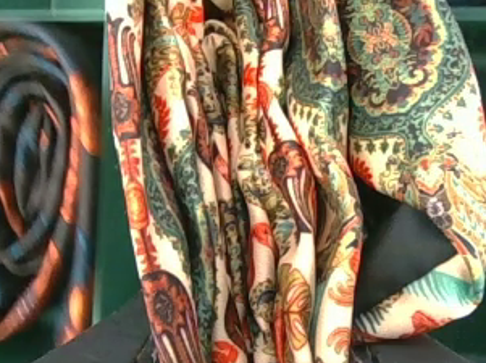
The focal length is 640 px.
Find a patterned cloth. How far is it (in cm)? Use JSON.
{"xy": [7, 99], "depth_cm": 19.4}
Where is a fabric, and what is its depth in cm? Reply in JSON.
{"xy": [289, 63], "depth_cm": 10.0}
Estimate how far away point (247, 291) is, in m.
0.101
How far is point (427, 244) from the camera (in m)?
0.096
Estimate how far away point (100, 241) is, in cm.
17.5
